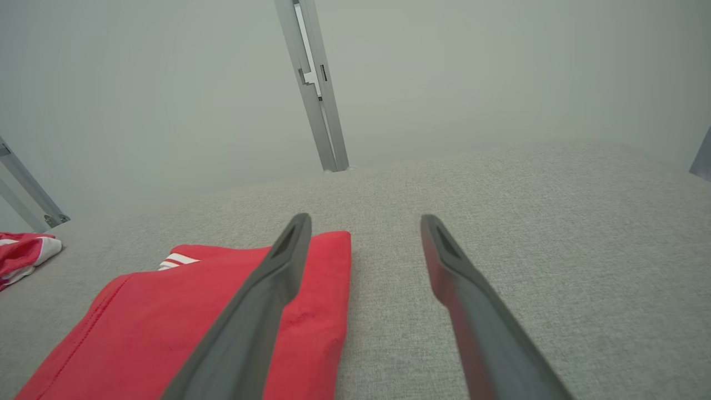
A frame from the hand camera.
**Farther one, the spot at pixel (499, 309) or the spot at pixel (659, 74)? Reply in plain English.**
Of the spot at pixel (499, 309) and the spot at pixel (659, 74), the more remote from the camera is the spot at pixel (659, 74).

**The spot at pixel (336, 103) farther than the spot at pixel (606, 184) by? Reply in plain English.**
Along the viewing axis, the spot at pixel (336, 103) lies beyond the spot at pixel (606, 184) by 37.8 centimetres.

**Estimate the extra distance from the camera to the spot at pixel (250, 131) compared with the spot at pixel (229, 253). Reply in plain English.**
In this image, the spot at pixel (250, 131) is behind the spot at pixel (229, 253) by roughly 44.5 centimetres.

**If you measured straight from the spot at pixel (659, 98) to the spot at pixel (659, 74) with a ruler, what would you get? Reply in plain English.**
Going straight from the spot at pixel (659, 98) to the spot at pixel (659, 74) covers 5.7 centimetres.

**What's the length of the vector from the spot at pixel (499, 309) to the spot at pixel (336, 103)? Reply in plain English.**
Going straight from the spot at pixel (499, 309) to the spot at pixel (336, 103) covers 66.1 centimetres.

